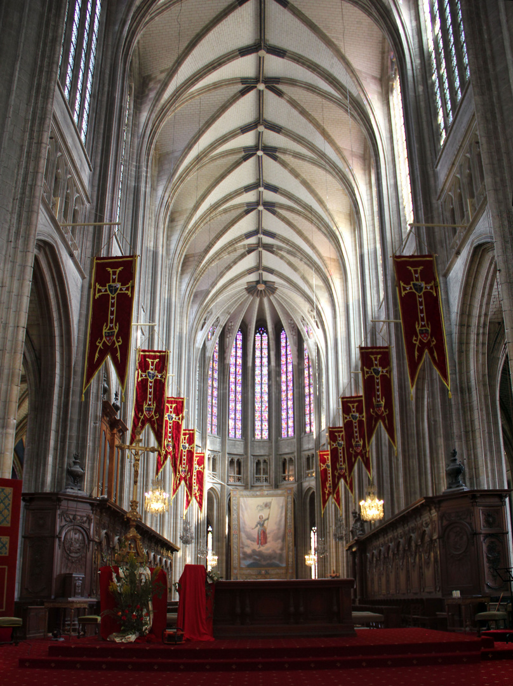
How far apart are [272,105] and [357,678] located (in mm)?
26264

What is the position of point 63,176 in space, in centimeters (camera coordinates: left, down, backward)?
(451, -389, -1563)

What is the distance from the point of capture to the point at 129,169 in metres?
23.8

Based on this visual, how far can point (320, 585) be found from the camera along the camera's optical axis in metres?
12.0

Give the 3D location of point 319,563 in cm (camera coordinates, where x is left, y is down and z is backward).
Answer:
(-375, 1319, -4000)

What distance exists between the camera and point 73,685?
22.2 ft

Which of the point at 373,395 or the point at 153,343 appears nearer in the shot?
the point at 373,395

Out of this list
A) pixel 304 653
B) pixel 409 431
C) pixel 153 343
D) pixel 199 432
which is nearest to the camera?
pixel 304 653

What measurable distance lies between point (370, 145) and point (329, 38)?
13.4ft

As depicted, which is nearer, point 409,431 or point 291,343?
point 409,431

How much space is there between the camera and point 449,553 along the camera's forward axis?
14.2 m

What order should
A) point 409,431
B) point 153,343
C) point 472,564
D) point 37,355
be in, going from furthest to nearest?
point 153,343, point 409,431, point 37,355, point 472,564

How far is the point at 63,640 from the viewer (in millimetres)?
11109

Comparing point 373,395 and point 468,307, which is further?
point 373,395

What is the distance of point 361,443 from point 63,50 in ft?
48.3

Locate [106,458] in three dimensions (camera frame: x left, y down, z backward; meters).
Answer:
(4.50, 3.48, -20.02)

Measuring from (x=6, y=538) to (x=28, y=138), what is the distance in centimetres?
704

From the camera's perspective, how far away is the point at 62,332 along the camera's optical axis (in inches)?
615

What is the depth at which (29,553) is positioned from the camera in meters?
13.5

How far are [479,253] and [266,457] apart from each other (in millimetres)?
32557

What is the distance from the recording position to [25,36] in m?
12.7

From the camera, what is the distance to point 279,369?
46781mm

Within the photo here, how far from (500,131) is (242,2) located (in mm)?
15400
